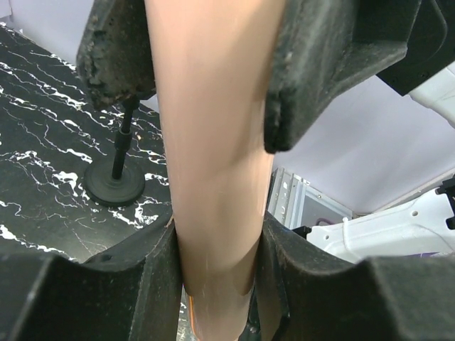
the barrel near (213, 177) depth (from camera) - 0.074 m
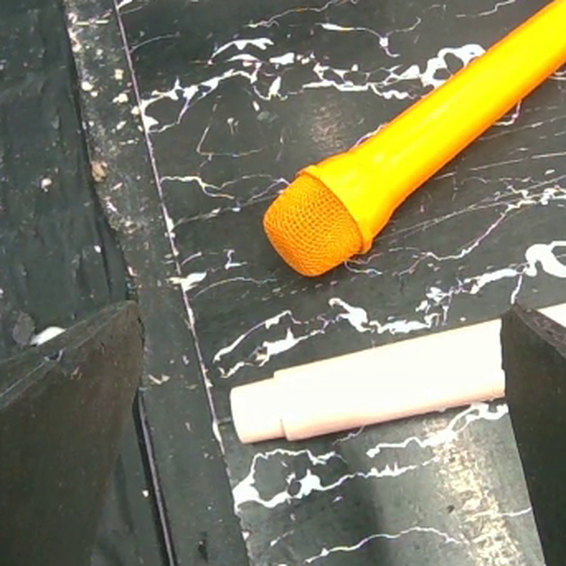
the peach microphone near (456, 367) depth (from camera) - 0.278 m
